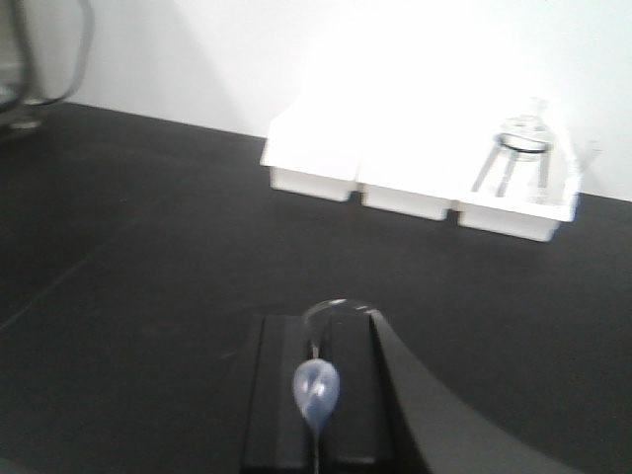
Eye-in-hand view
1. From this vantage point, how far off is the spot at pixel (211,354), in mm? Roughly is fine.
about 498 mm
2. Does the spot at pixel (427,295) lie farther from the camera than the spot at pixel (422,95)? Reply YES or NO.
NO
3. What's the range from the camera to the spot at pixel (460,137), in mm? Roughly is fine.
about 811 mm
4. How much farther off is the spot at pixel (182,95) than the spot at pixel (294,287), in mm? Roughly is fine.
about 453 mm
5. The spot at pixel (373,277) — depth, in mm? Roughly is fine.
about 622 mm
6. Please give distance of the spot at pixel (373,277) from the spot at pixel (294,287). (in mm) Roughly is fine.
about 104 mm
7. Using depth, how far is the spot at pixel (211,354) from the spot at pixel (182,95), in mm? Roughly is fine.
about 707 mm
